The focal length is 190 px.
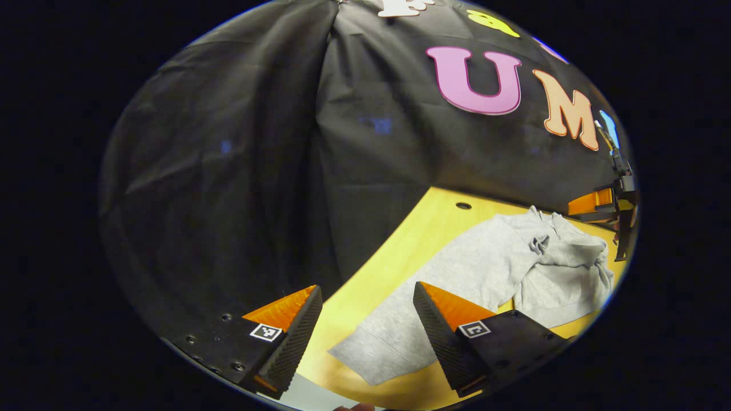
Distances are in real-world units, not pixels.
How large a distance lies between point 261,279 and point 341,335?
0.381 meters

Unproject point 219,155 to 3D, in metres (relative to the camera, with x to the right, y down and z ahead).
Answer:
(-0.307, -0.127, 0.278)

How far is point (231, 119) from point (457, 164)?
68.3 cm

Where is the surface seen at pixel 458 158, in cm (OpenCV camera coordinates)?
(32.0, -19.5, 55.2)

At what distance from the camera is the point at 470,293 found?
0.221 m

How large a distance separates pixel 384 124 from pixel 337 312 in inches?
24.59

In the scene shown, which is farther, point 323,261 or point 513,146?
point 323,261

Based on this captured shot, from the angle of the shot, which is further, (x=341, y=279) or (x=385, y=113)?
(x=341, y=279)

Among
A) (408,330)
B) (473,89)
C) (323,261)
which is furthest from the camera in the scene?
(323,261)

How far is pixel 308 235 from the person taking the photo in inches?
25.50

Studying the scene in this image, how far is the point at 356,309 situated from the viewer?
8.73 inches

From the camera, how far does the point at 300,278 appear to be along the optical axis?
62.5 cm

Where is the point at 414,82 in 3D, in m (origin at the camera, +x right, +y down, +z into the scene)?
(0.169, -0.489, 0.465)

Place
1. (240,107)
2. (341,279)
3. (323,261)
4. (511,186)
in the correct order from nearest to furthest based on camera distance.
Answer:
(240,107)
(511,186)
(323,261)
(341,279)

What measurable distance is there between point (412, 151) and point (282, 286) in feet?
2.287

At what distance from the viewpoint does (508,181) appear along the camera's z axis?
0.490 metres

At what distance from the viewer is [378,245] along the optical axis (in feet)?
2.547

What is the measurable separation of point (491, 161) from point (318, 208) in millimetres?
671

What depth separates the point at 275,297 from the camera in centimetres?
49.2

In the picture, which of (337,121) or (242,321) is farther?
(337,121)

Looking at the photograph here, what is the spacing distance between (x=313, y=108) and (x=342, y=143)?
19.0cm

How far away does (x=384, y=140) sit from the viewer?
60.2cm

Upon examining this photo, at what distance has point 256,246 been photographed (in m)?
0.417
